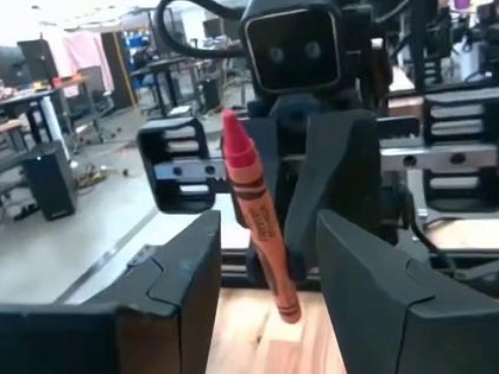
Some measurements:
**Where does the orange-red crayon near (241, 156) sit laterally compared with the fingertips? Roughly is fine.**
left by 1 centimetre

